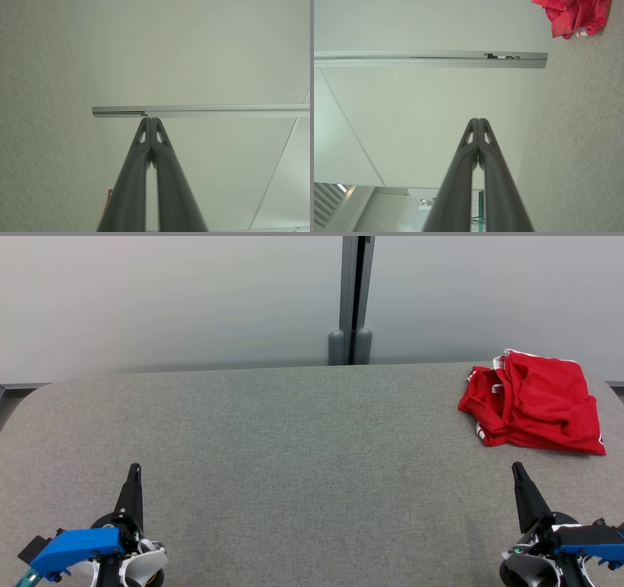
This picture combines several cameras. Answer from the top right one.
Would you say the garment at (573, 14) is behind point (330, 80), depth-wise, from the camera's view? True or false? false
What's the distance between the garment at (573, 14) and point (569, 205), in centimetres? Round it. It comes to 26 centimetres.
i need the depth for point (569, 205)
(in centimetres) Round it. Depth: 23 centimetres.
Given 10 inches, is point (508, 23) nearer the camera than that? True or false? false
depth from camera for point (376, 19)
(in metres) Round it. Depth: 0.59 metres.
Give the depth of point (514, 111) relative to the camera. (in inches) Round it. Point (514, 111) sits about 30 inches away.
